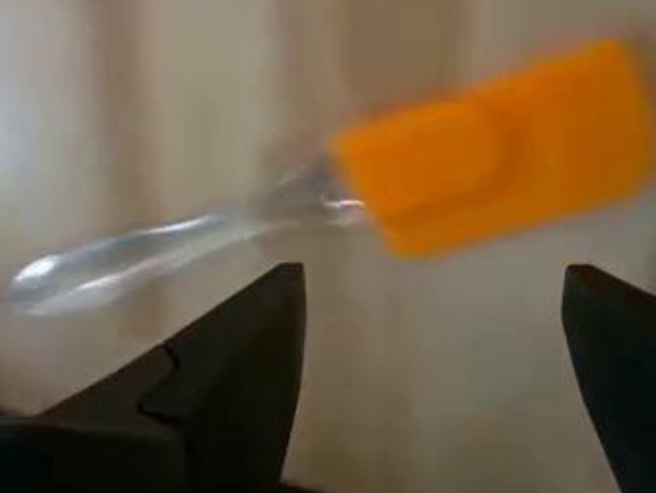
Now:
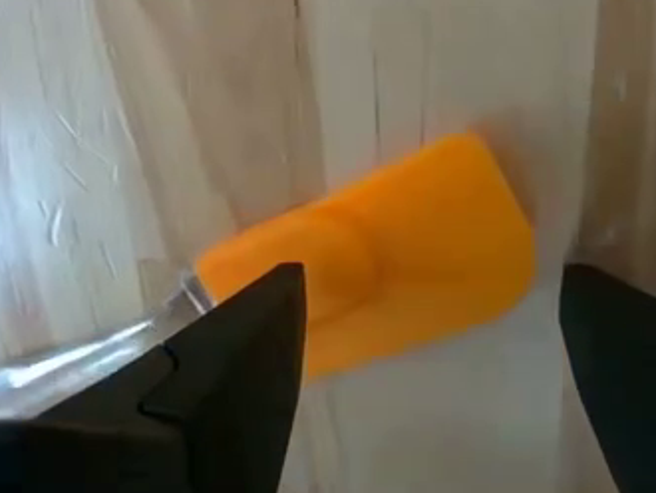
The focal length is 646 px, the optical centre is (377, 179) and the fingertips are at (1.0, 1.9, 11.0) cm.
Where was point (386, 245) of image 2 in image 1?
[524, 136]
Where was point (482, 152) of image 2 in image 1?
[619, 58]
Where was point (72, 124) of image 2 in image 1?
[217, 14]
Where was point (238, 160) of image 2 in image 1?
[384, 49]
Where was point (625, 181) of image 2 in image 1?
out of view
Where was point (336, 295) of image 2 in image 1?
[476, 178]
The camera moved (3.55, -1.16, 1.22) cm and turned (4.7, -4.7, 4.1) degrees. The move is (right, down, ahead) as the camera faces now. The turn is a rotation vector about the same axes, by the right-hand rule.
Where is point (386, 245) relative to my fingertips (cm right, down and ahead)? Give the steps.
Match in image 1: (524, 136)
Lens distortion: small
With the camera's turn undone = (524, 136) rotated by (-4.7, 4.7, -4.1) degrees = (579, 176)
Parallax in x = 579 - 386 = 193 px
Pixels from centre = 579 - 377 = 202 px
Depth = (focal length * move right - pixels from centre * move ahead) / parallax = (646 * 3.55 - 202 * 1.22) / 193 = (2293.3 - 246.44) / 193 = 2046.86 / 193 = 10.6 cm
Right of the camera = (x - centre x) * depth / focal length = (386 - 377) * 10.6 / 646 = 0.1 cm
Down from the camera = (y - centre y) * depth / focal length = (245 - 179) * 10.6 / 646 = 1.1 cm
From the fingertips = (right, down, depth) - fingertips = (0.1, 1.1, 10.6) - (1.0, 1.9, 11.0) = (-0.9, -0.8, -0.4) cm
Between the fingers? yes
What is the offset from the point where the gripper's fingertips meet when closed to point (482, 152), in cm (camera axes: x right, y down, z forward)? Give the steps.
Match in image 1: (619, 58)
Lens distortion: small
With the camera's turn undone = (619, 58) rotated by (-4.7, 4.7, -4.1) degrees = (670, 90)
Parallax in x = 670 - 482 = 188 px
Pixels from centre = 670 - 377 = 293 px
Depth = (focal length * move right - pixels from centre * move ahead) / parallax = (646 * 3.55 - 293 * 1.22) / 188 = (2293.3 - 357.46) / 188 = 1935.84 / 188 = 10.3 cm
Right of the camera = (x - centre x) * depth / focal length = (482 - 377) * 10.3 / 646 = 1.7 cm
Down from the camera = (y - centre y) * depth / focal length = (152 - 179) * 10.3 / 646 = -0.4 cm
From the fingertips = (right, down, depth) - fingertips = (1.7, -0.4, 10.3) - (1.0, 1.9, 11.0) = (0.7, -2.3, -0.7) cm
Between the fingers? no
